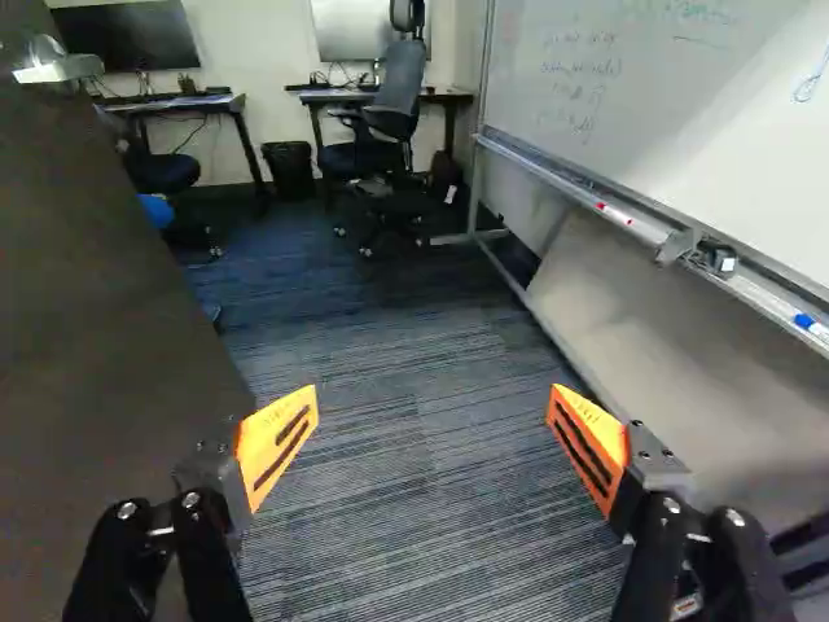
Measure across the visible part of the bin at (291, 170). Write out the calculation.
Physical size ~ 31.8 cm
Endpoints: (271, 172), (311, 169)
Size in pixels = sqrt((311 - 271)**2 + (172 - 169)**2) = 40 px
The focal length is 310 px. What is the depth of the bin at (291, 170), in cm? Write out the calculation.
Distance from the camera = focal length * physical size / size in pixels = 310 * 31.8 / 40 = 246.4 cm
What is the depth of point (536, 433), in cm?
109.6
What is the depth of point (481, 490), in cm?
94.7
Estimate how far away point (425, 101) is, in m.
2.29
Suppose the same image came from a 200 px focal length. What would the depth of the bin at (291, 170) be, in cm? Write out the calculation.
Distance from the camera = focal length * physical size / size in pixels = 200 * 31.8 / 40 = 159.0 cm
